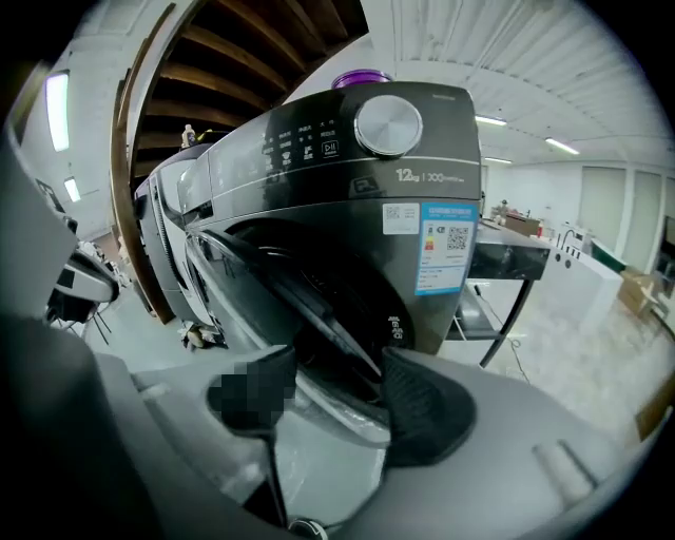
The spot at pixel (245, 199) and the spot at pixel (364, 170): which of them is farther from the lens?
The spot at pixel (245, 199).
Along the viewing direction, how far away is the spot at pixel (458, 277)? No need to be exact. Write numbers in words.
Seven inches.
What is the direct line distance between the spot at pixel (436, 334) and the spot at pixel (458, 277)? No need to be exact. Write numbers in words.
Four inches.
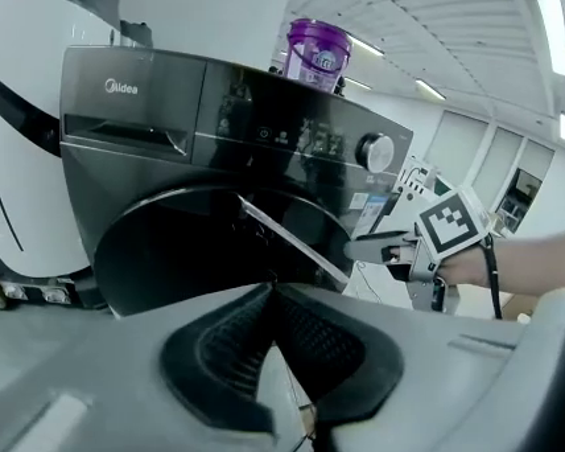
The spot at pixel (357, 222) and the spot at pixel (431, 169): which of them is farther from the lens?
The spot at pixel (431, 169).
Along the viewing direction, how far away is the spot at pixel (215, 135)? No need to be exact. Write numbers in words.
Nine inches.
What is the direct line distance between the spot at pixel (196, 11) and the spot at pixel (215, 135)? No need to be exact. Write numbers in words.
Sixty-one inches.
